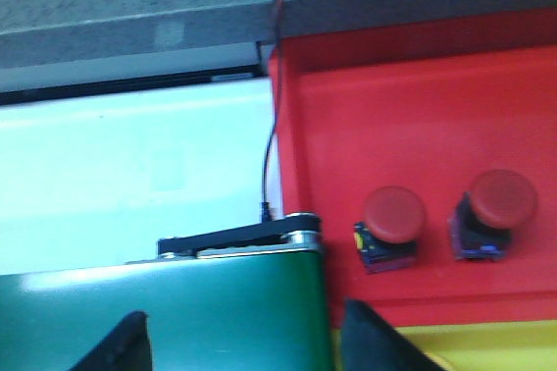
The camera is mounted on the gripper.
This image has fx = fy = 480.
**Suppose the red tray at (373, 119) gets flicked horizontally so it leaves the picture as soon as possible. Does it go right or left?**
right

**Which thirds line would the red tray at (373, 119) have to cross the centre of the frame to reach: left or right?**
left

